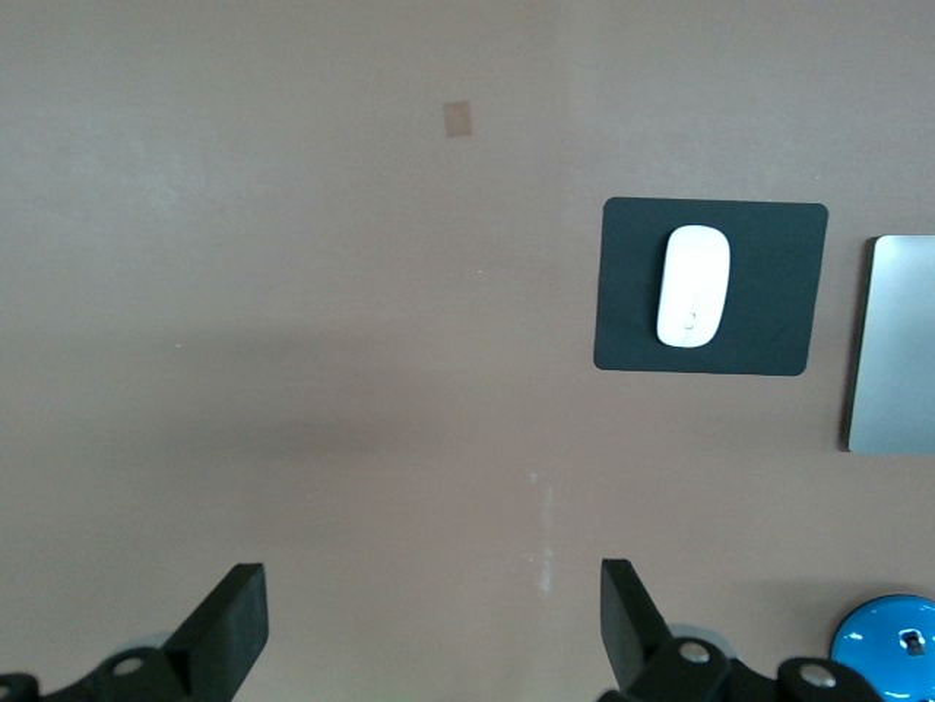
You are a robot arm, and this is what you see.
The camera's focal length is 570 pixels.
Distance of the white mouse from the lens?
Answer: About 51 centimeters.
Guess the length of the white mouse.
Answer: I'd guess 11 centimeters.
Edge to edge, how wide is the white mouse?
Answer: 6 centimeters wide.
